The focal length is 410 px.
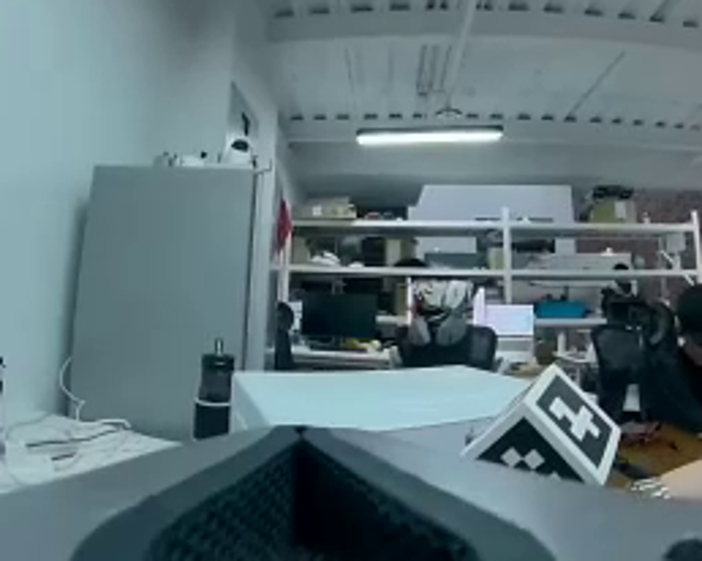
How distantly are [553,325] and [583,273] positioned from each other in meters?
0.679

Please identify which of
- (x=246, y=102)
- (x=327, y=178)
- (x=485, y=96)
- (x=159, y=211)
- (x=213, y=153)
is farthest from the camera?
(x=327, y=178)

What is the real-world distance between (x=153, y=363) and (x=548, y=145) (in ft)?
13.658

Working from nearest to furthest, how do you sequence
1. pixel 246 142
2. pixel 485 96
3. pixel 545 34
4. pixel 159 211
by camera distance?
pixel 159 211
pixel 246 142
pixel 545 34
pixel 485 96

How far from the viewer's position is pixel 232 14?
5.639 ft

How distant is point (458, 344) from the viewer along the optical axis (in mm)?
2014

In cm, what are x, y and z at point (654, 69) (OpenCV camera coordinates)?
(241.9, -154.3, 262.6)

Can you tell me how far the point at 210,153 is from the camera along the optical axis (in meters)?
1.684

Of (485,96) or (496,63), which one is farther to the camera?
(485,96)

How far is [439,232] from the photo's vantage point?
3.848 m

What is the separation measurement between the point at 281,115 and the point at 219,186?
3036 millimetres

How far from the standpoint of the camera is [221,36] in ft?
5.620

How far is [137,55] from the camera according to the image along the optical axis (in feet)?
4.258

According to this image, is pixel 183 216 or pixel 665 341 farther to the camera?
pixel 665 341

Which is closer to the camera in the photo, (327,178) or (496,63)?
(496,63)

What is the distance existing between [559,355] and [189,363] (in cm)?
315.3

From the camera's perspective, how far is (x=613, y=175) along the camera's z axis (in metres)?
3.829

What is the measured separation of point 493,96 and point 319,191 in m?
2.088

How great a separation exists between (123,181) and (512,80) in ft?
10.199

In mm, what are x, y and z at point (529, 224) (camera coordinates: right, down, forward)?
(1566, -461, 3493)

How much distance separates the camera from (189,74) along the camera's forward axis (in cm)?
170.0

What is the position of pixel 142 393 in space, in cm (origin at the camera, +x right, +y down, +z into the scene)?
(-55.1, 31.9, 101.5)

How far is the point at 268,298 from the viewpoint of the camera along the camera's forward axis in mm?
1084
